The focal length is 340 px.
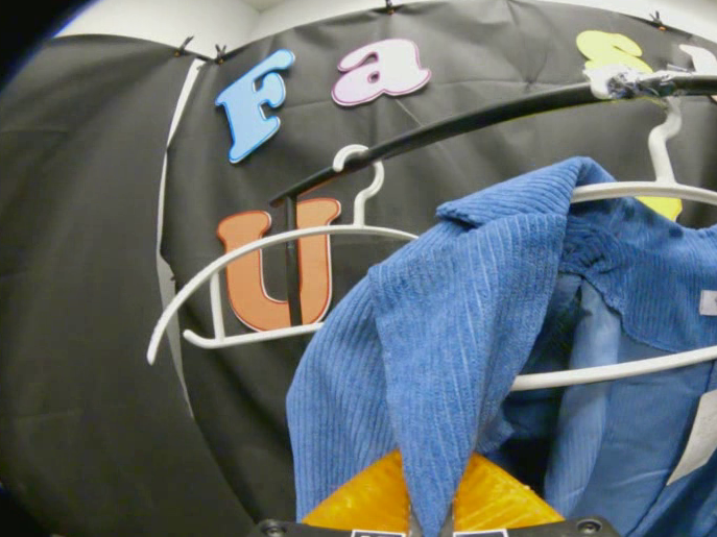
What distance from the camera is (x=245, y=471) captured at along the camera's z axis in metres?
0.709

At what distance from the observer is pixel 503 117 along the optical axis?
0.586 feet

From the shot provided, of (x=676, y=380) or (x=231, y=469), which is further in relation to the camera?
(x=231, y=469)

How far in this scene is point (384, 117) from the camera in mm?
599

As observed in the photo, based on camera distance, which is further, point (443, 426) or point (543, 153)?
point (543, 153)

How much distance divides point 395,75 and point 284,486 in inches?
44.21

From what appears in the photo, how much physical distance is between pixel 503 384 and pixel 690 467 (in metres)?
0.168

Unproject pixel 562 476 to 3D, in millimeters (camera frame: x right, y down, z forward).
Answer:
(90, 112, 107)

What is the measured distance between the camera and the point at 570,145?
0.480 meters

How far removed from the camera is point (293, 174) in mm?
660

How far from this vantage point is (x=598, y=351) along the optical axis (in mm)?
115

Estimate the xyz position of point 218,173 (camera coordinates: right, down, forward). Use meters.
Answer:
(-0.342, -0.256, 0.722)

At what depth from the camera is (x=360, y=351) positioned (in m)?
0.130

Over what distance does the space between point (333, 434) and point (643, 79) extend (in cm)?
25.0

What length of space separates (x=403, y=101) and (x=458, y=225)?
1.912 feet

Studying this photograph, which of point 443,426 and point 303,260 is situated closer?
point 443,426

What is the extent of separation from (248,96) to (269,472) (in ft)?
3.483

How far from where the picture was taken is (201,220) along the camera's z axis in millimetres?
729

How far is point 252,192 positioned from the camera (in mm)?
692

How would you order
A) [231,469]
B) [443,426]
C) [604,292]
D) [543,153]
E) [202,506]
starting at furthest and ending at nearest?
[231,469] → [202,506] → [543,153] → [604,292] → [443,426]

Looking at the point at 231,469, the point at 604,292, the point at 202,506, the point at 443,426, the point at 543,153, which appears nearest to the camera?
the point at 443,426

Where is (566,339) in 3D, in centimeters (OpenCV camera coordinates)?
(9.7, 3.7, 13.2)

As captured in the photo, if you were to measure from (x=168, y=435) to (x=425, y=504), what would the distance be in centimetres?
79.4
